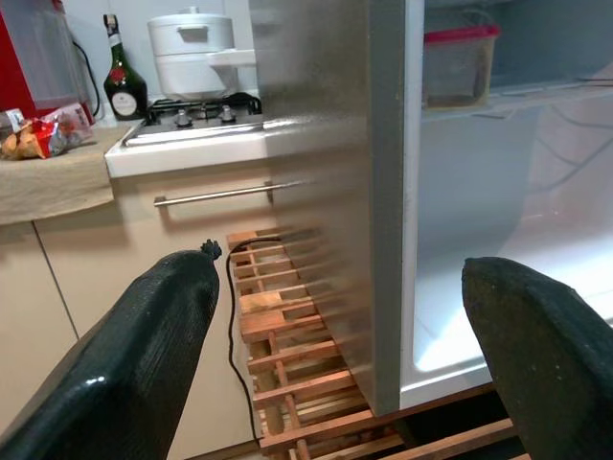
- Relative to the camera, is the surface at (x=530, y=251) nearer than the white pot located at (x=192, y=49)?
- yes
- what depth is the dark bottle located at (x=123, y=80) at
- around 94.0 centimeters
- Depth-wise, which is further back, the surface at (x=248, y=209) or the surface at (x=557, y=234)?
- the surface at (x=248, y=209)
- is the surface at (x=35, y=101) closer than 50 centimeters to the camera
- no
